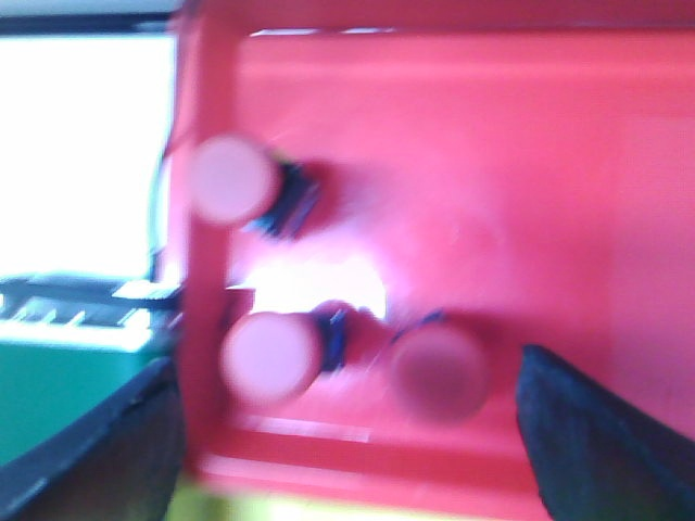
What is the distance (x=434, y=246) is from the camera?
270mm

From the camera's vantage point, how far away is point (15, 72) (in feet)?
1.013

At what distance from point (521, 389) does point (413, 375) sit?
8.4 centimetres

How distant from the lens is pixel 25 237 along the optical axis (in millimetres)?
304

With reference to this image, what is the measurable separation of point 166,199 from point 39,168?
0.081 m

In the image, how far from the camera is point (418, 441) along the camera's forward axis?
0.880 feet

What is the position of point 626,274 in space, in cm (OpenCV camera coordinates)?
(13.4, 1.2, 25.7)

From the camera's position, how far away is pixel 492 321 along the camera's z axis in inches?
10.42

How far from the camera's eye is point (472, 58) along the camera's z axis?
0.270m

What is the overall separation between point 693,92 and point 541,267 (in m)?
0.108

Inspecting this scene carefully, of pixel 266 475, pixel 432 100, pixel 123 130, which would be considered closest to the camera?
pixel 266 475

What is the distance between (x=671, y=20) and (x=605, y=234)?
104 mm

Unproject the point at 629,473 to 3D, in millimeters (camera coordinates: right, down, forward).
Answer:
(39, 31, 74)

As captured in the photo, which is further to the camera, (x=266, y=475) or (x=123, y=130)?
(x=123, y=130)

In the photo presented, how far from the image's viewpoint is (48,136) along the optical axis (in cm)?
30.5

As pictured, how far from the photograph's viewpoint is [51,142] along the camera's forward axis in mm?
304

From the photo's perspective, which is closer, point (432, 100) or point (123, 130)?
point (432, 100)

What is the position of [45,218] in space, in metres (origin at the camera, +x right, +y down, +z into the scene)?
(-0.168, -0.017, 0.303)

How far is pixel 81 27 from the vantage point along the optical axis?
0.998 ft

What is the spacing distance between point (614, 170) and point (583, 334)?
0.263 feet

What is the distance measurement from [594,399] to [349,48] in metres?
0.234

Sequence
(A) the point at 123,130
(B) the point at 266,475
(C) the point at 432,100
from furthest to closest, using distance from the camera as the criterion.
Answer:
(A) the point at 123,130, (C) the point at 432,100, (B) the point at 266,475

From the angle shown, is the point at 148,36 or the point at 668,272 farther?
the point at 148,36
